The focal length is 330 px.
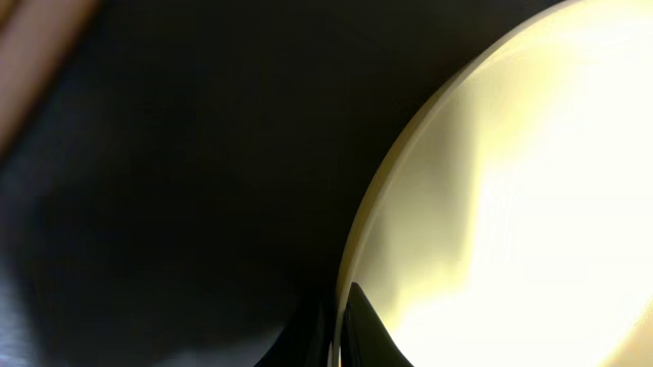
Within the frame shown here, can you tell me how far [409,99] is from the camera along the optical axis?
0.311 ft

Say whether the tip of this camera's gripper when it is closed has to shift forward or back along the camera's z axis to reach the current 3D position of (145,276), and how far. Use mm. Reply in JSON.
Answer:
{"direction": "back", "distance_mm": 23}

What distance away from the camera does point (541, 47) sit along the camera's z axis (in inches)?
4.51

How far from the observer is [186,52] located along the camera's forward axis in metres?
0.065

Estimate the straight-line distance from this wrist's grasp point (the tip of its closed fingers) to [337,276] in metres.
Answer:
0.008

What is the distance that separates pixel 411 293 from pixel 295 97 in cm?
7.8

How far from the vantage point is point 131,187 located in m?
0.067

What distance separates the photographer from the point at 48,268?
6.4 cm

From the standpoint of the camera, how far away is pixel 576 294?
149 mm

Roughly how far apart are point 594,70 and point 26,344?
189 millimetres

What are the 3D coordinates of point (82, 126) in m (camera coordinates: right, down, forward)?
(-0.045, -0.011, 0.060)

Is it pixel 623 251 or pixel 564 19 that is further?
pixel 623 251

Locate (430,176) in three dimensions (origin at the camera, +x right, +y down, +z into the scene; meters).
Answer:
(0.033, -0.002, 0.108)

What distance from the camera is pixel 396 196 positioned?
10.3 centimetres

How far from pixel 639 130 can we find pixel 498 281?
0.088 m

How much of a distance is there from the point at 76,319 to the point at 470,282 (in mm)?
122

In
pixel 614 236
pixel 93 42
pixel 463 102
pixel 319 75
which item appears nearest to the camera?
pixel 93 42

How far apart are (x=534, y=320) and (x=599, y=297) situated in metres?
0.039

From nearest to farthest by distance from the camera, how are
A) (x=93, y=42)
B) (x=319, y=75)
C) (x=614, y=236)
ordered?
(x=93, y=42), (x=319, y=75), (x=614, y=236)

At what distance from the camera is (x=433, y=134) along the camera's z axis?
104 mm

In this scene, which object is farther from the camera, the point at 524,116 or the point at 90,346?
the point at 524,116

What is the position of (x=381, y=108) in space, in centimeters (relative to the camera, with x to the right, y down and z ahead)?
(1.4, -2.1, 9.0)

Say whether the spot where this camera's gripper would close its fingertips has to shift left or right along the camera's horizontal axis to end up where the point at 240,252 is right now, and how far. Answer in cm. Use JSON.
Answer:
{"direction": "left", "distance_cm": 2.1}

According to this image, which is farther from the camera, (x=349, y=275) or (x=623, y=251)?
(x=623, y=251)

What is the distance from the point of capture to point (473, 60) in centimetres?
10.4

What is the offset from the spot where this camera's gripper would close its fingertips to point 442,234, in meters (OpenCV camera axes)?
(0.040, -0.016, 0.020)
